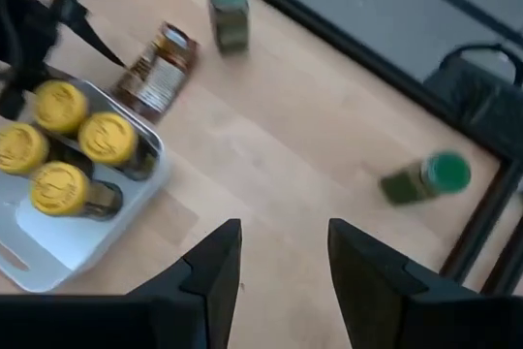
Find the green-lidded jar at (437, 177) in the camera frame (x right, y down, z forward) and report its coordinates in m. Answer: (0.179, 0.001, 0.306)
